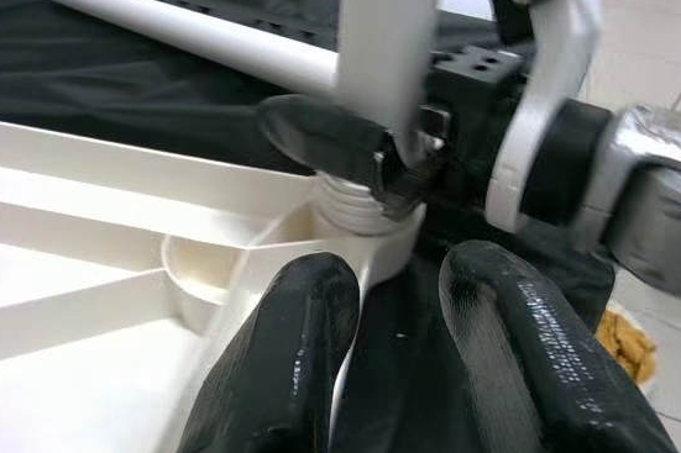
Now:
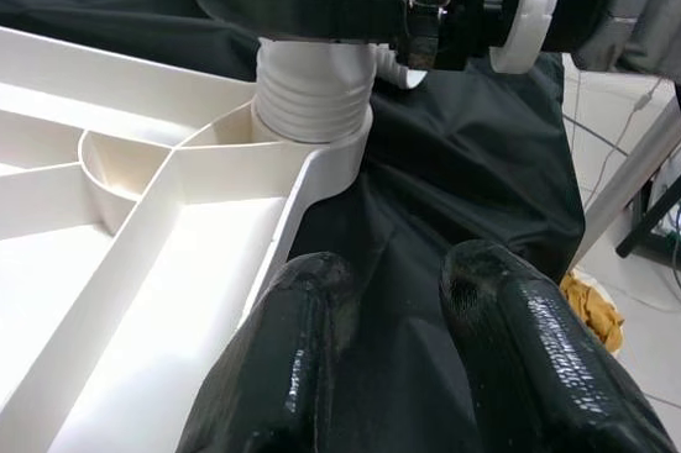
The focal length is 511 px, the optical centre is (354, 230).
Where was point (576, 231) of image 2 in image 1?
[607, 281]
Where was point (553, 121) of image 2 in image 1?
hidden
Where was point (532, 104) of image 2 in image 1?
hidden
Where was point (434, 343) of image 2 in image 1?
hidden
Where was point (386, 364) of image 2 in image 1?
[449, 432]
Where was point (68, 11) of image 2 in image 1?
[127, 107]
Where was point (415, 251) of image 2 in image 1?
hidden
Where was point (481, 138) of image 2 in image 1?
hidden
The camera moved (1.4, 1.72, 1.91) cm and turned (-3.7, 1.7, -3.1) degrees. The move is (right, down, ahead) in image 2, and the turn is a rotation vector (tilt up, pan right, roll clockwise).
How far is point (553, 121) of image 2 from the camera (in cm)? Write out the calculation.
Same point in image 1: hidden, so can't triangulate
Depth ~ 28.6 cm
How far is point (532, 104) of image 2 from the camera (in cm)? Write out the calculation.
Same point in image 1: hidden, so can't triangulate
Depth ~ 29.2 cm
